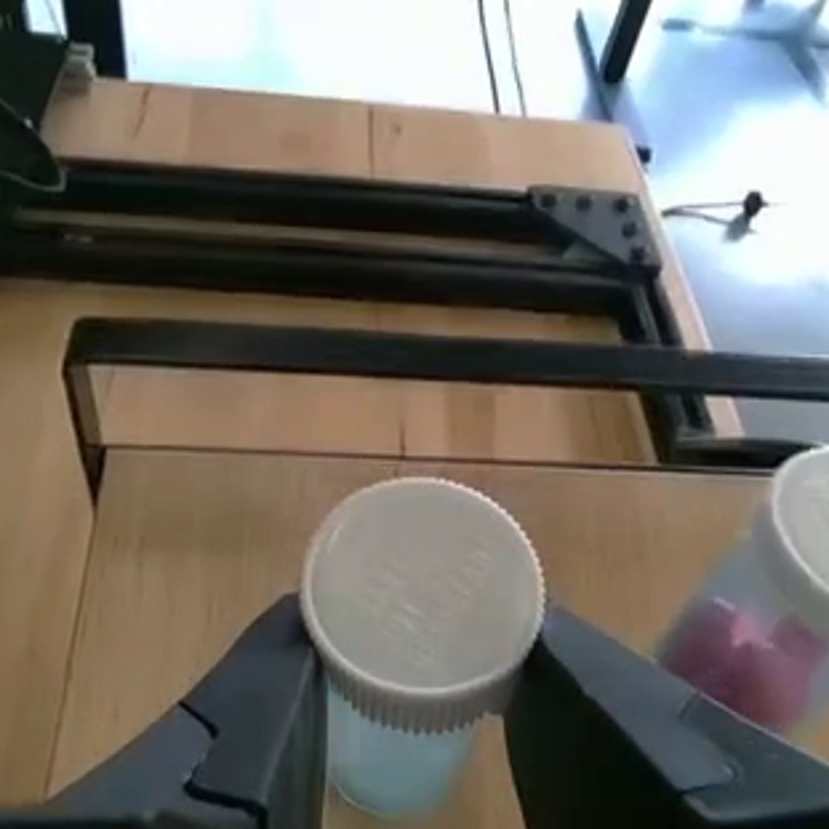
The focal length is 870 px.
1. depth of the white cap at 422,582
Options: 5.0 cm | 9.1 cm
9.1 cm
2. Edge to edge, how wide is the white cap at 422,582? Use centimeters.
2.5 cm
